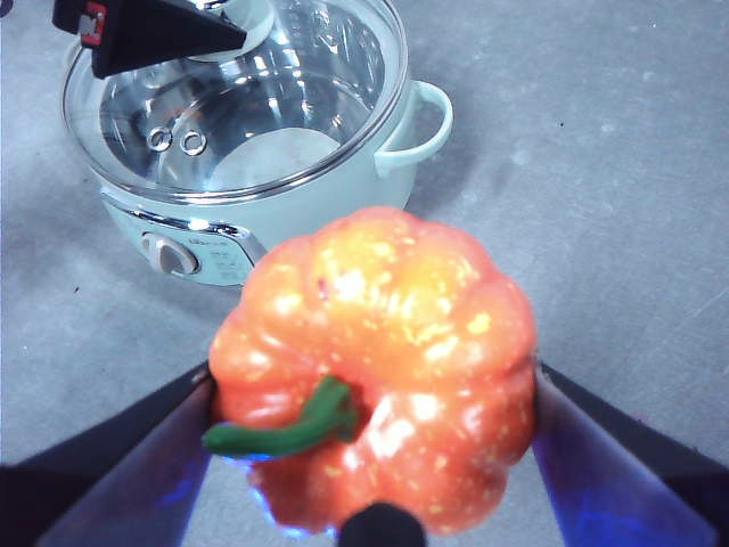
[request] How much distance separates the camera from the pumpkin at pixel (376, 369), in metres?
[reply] That's 0.105m.
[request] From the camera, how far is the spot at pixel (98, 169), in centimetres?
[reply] Roughly 33.2cm.
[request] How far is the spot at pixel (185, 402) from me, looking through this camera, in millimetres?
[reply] Approximately 96mm.
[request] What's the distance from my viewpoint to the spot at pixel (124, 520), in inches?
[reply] About 2.1in from the camera.
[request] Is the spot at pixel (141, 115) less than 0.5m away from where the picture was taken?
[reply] yes
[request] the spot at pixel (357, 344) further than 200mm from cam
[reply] no
